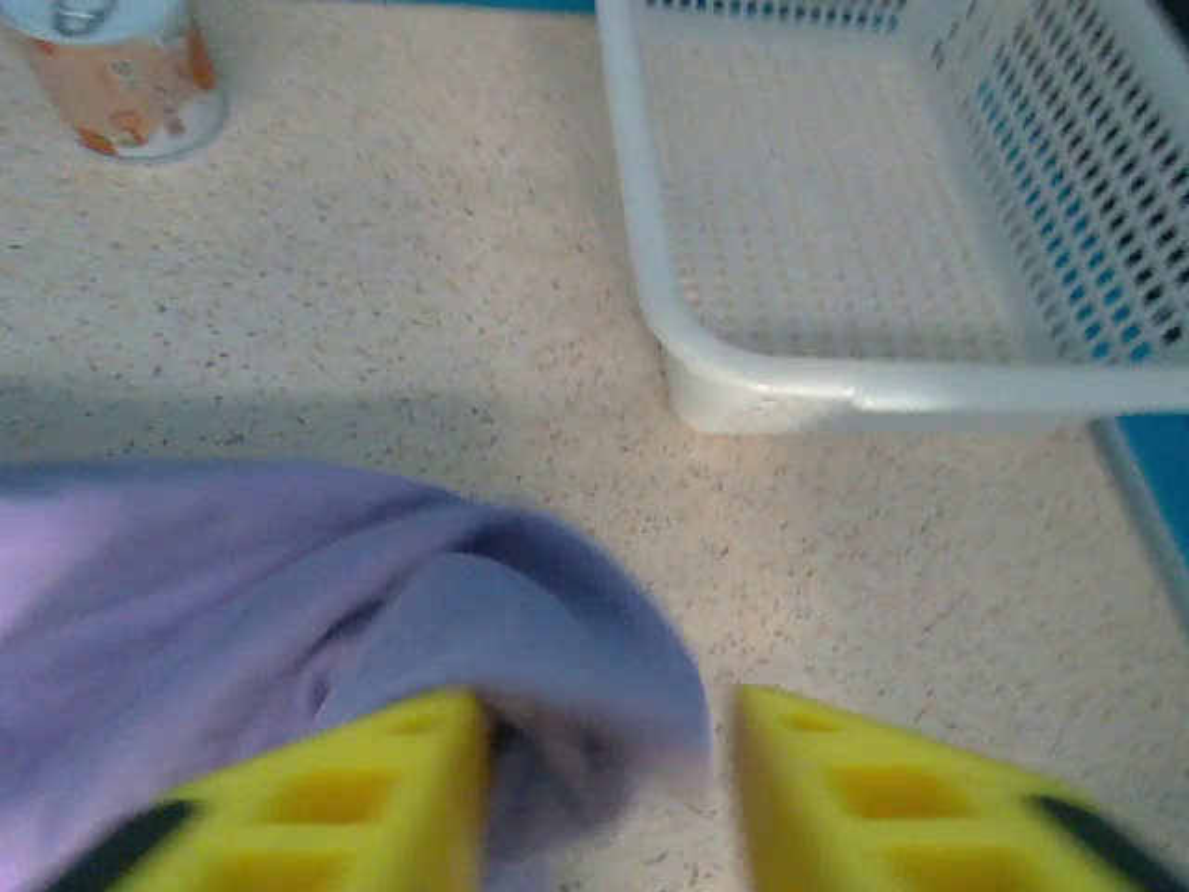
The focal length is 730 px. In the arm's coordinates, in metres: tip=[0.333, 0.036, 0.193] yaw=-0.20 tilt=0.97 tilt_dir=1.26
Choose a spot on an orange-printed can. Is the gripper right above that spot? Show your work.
Orange-printed can: pixel (125, 73)
Where the gripper would land: (525, 806)
Gap right in the picture ≈ -0.186 m
Gap up in the picture ≈ 0.275 m
Picture right, in the arm's axes = (cos(yaw), sin(yaw)) = (cos(-0.20), sin(-0.20)) = (0.980, -0.199)
Picture up, in the arm's axes = (-sin(yaw), cos(yaw)) = (0.199, 0.980)
Move = gap right · picture right + gap up · picture up = -0.186 · (0.980, -0.199) + 0.275 · (0.199, 0.980) = (-0.128, 0.307) m
Goal = tip + move = (0.333, 0.036) + (-0.128, 0.307) = (0.205, 0.343) m
Distance to move = √((-0.128)² + 0.307²) = 0.333 m
Lined up (within 0.02 m)? 0.333 ≥ 0.02, so no
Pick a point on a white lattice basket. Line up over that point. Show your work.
White lattice basket: pixel (905, 209)
Where the gripper would land: (525, 806)
Gap right in the picture ≈ 0.193 m
Gap up in the picture ≈ 0.294 m
Picture right, in the arm's axes = (cos(yaw), sin(yaw)) = (cos(-0.20), sin(-0.20)) = (0.980, -0.199)
Picture up, in the arm's axes = (-sin(yaw), cos(yaw)) = (0.199, 0.980)
Move = gap right · picture right + gap up · picture up = 0.193 · (0.980, -0.199) + 0.294 · (0.199, 0.980) = (0.248, 0.250) m
Goal = tip + move = (0.333, 0.036) + (0.248, 0.250) = (0.581, 0.286) m
Distance to move = √(0.248² + 0.250²) = 0.352 m
Already lined up (within 0.02 m)? 0.352 ≥ 0.02, so no
